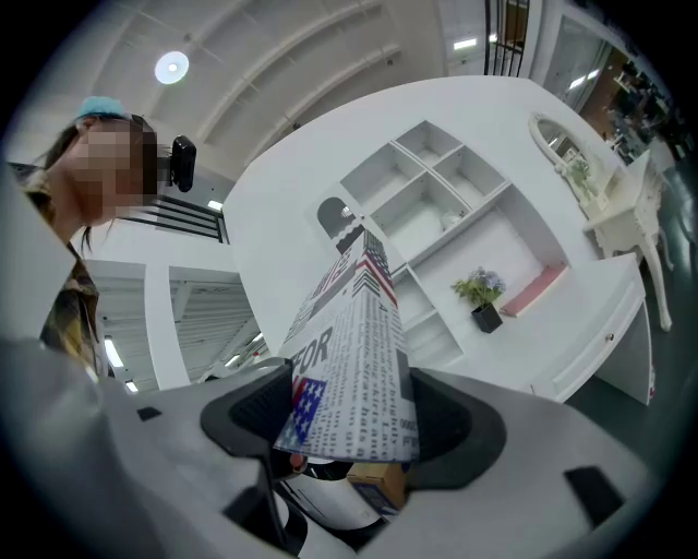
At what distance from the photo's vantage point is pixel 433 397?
6.4cm

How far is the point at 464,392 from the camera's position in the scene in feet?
0.18

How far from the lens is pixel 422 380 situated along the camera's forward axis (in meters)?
0.07

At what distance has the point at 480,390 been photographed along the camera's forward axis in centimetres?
5.2

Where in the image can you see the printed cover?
[356, 371]
